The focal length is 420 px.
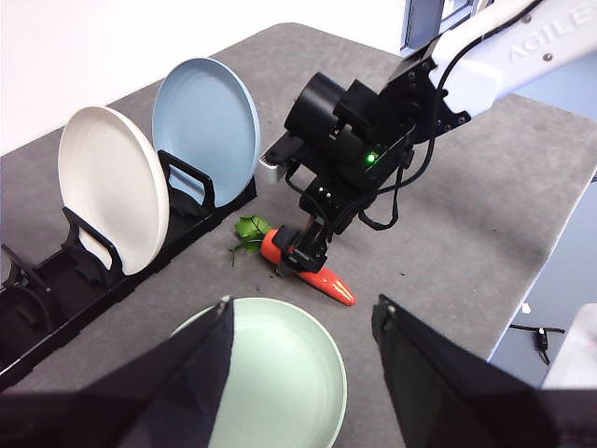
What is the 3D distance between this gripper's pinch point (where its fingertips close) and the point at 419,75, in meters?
0.26

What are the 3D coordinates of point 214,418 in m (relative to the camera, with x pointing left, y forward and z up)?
(0.025, 0.117, -0.053)

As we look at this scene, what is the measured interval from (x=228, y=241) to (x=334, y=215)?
203mm

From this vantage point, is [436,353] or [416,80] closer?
[436,353]

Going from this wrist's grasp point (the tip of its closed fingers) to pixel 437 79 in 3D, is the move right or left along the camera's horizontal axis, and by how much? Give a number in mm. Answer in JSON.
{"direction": "right", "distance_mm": 102}

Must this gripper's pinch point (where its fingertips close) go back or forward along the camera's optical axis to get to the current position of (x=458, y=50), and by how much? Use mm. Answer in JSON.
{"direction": "forward", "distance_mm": 179}

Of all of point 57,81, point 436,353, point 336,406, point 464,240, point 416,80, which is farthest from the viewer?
point 57,81

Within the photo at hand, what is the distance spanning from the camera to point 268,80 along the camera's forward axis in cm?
87.2

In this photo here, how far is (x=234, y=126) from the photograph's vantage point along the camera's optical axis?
567mm

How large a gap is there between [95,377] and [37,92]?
534 millimetres

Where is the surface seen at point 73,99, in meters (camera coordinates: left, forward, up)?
(0.430, 0.789, 0.232)

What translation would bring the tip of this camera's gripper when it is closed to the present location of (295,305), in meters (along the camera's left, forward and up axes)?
(0.012, 0.372, -0.070)

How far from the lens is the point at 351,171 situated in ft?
1.27

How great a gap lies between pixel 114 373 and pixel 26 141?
840 mm

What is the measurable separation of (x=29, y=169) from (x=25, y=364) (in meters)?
0.38

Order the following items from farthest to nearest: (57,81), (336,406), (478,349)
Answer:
1. (57,81)
2. (478,349)
3. (336,406)

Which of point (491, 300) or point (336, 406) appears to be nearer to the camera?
point (336, 406)

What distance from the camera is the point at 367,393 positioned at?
16.98 inches

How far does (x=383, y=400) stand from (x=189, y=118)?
0.44 metres

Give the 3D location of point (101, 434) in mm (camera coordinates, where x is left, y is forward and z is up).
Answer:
(31, 64, -32)

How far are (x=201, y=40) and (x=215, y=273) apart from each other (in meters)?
0.61

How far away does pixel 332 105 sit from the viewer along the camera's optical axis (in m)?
0.37

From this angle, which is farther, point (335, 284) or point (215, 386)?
point (335, 284)

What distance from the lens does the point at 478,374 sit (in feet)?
0.28

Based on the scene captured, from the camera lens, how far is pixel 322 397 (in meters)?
0.41

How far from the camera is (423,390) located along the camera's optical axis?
0.10 m

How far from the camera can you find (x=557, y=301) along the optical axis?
1.29 meters
